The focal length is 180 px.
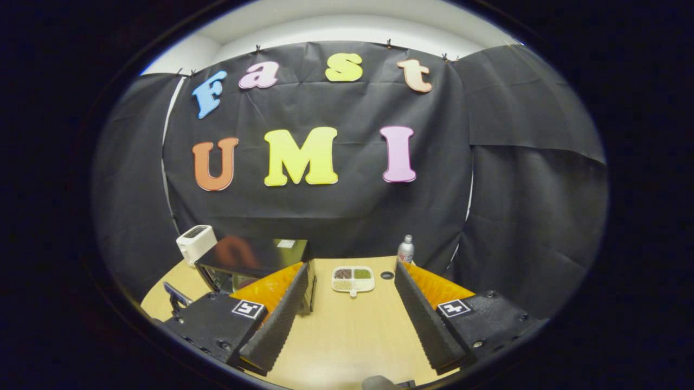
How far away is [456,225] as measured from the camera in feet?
2.642

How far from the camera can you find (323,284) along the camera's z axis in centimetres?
55.1

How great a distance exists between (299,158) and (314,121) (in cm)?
20.5

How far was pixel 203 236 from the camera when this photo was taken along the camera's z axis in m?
0.565

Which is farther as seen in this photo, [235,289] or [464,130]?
[464,130]

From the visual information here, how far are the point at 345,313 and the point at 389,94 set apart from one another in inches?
39.44

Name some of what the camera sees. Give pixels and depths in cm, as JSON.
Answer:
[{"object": "can", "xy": [405, 250], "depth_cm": 55.4}, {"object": "divided tray", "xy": [354, 279], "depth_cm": 55.7}]

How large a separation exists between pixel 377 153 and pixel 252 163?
557 millimetres

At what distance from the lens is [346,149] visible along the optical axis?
28.08 inches

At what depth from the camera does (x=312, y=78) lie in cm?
63.3

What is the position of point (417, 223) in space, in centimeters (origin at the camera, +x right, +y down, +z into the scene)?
(33.5, 14.0, 79.2)

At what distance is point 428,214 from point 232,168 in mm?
976

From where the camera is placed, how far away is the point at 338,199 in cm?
74.7

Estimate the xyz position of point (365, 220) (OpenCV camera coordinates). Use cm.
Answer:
(7.7, 10.9, 77.3)

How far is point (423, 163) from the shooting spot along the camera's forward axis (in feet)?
2.437

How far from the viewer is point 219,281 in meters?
0.361

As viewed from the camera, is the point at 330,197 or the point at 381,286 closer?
the point at 381,286

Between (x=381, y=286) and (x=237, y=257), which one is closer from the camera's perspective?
(x=237, y=257)
